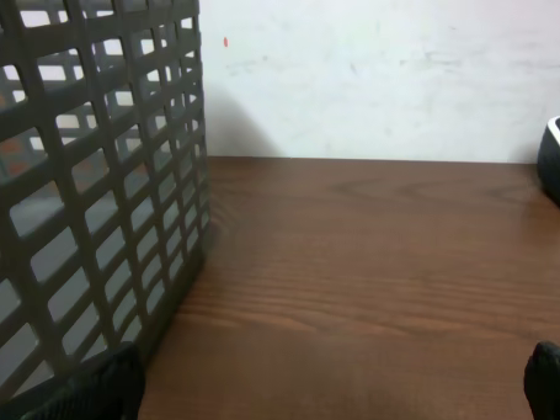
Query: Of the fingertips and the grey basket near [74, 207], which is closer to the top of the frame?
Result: the grey basket near [74, 207]
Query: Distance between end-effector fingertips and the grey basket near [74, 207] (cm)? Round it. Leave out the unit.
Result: 15
